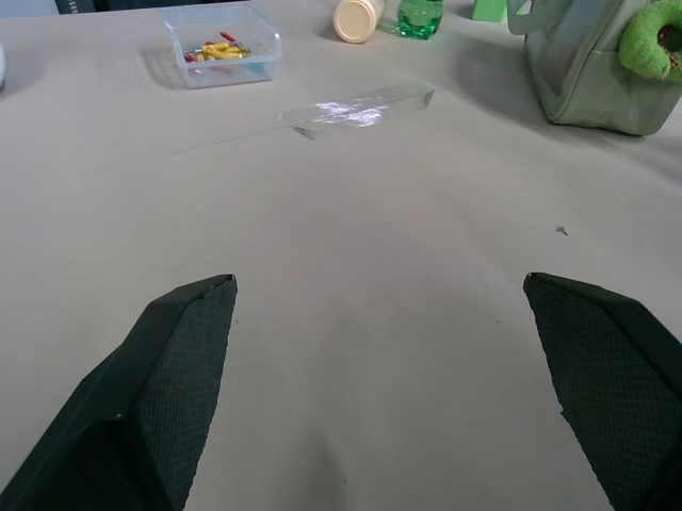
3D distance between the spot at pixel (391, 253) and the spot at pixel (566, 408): 160 mm
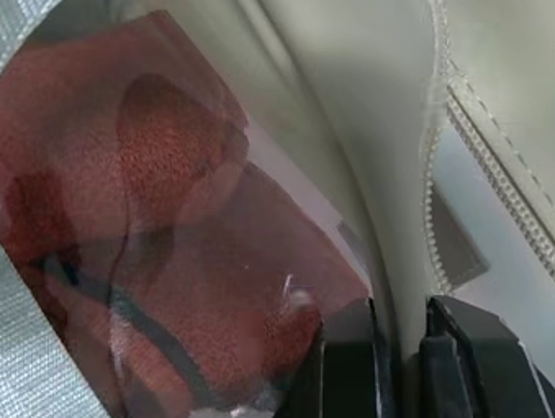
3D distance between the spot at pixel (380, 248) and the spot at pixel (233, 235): 55 mm
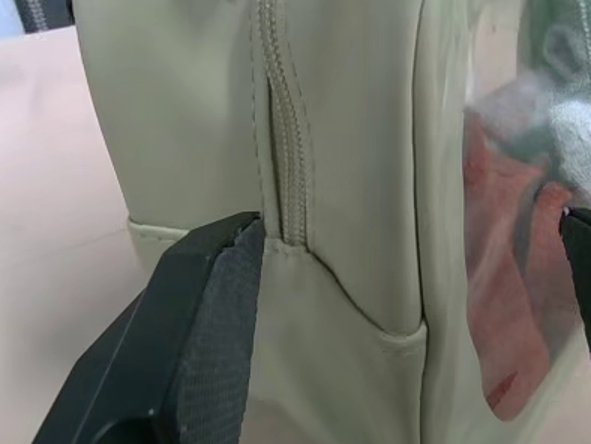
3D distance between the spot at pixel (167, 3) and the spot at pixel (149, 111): 26 mm
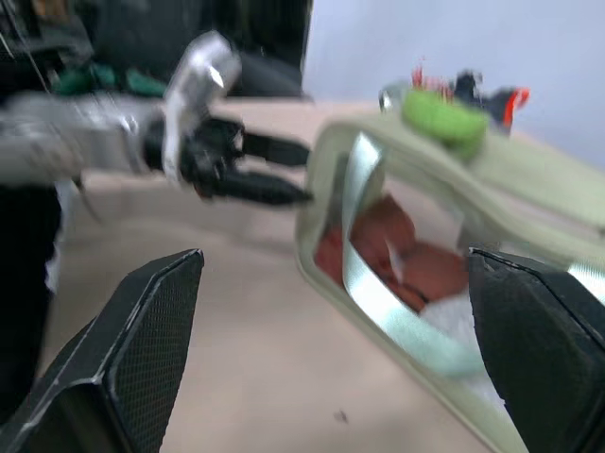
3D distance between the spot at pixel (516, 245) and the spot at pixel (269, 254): 211 mm
